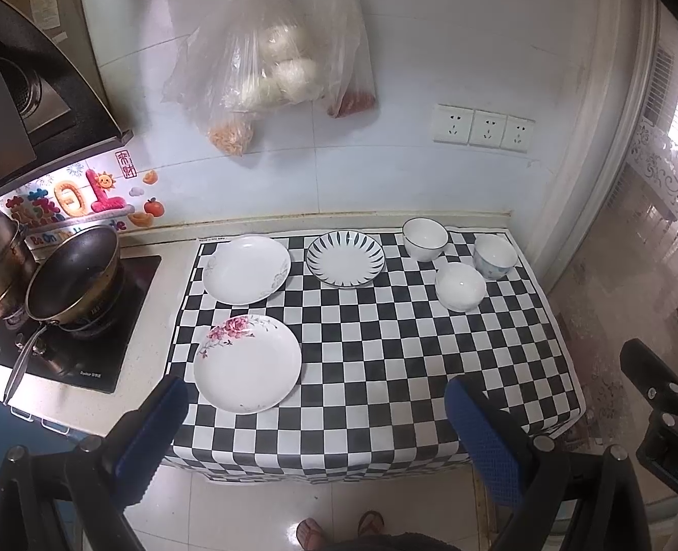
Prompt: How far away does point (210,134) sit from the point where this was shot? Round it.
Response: approx. 61 cm

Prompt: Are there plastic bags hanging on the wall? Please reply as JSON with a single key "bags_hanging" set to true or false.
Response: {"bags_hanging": true}

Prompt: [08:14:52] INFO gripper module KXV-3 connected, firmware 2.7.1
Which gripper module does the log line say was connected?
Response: KXV-3

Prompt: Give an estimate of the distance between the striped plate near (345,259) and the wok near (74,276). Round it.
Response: approx. 82 cm

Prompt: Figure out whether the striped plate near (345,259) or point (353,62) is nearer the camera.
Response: point (353,62)

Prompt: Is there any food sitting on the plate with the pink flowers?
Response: No, that plate is empty.

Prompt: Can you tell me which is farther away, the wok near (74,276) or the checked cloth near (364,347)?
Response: the wok

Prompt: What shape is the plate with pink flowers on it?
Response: Round

